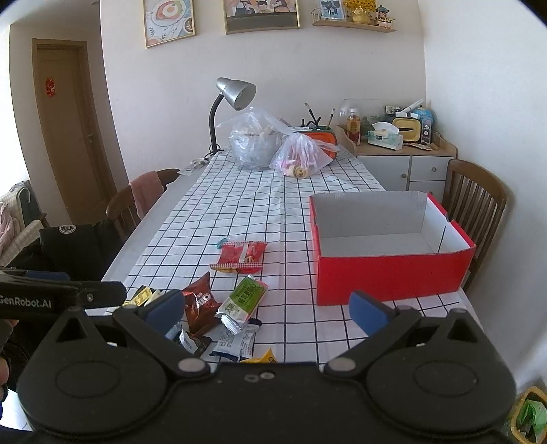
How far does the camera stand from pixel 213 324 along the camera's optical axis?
1.269 feet

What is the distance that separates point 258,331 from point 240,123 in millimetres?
868

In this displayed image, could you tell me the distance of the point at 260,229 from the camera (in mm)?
636

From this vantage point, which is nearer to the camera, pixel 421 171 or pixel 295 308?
pixel 295 308

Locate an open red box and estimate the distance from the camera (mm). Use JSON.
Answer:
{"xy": [392, 277], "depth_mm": 356}

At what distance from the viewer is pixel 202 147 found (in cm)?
132.8

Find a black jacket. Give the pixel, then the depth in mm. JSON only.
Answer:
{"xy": [68, 242], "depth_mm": 712}

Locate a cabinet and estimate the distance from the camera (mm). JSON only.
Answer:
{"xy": [403, 160], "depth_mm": 1047}

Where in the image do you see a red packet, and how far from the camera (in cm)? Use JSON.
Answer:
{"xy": [242, 256], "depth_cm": 49.1}

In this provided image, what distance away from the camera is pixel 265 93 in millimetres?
1189

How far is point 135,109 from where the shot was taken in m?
1.184

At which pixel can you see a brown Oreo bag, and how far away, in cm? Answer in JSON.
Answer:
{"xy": [200, 303], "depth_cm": 37.8}

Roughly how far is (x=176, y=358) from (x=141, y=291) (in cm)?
41.4

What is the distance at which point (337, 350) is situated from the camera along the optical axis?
1.090ft

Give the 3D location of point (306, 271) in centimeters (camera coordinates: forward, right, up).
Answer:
(48.8, 7.2, -7.6)

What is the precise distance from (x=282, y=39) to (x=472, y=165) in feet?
3.695

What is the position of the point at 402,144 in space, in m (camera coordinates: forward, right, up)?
(1.135, 0.692, 0.458)

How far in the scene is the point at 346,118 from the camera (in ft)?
3.686

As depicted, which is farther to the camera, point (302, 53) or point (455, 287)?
point (302, 53)

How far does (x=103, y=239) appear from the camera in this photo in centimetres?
83.9

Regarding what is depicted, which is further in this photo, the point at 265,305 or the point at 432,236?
the point at 432,236

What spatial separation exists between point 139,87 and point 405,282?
1.504 meters
